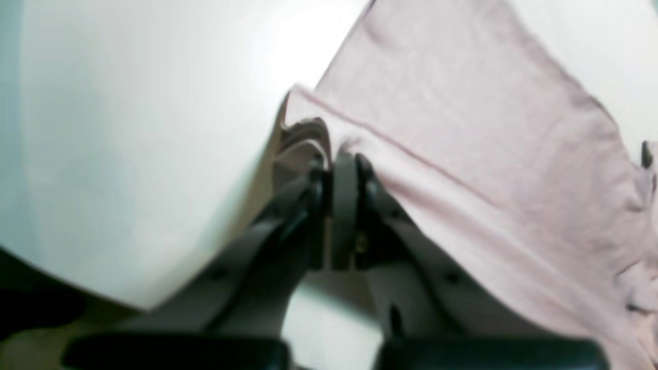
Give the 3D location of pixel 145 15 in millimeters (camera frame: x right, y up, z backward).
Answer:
(-122, 111, -178)

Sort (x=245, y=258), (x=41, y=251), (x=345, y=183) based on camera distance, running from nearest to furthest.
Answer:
1. (x=245, y=258)
2. (x=345, y=183)
3. (x=41, y=251)

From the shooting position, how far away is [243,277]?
0.063m

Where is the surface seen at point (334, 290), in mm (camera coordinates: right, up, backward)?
(0, -79, -216)

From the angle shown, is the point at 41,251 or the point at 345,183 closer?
the point at 345,183

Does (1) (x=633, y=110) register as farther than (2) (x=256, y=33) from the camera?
Yes

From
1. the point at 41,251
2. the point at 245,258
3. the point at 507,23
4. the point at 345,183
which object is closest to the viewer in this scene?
the point at 245,258

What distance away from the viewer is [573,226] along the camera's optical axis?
0.273 m

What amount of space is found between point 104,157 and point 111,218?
3.8cm

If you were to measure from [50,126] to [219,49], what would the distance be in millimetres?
111

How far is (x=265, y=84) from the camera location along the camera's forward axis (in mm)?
200

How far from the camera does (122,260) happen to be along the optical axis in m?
0.177

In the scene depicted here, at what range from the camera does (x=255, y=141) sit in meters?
0.199

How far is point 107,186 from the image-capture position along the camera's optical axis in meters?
0.173

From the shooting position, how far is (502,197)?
9.71 inches

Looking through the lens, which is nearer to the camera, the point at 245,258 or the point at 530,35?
the point at 245,258

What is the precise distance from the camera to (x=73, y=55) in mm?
167

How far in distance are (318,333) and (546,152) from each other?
263 mm

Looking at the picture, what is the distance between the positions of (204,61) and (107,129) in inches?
2.93

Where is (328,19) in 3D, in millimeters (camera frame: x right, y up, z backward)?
(-4, 129, -213)

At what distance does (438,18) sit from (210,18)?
18.4cm

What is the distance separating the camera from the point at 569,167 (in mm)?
272

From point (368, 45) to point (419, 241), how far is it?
0.624ft
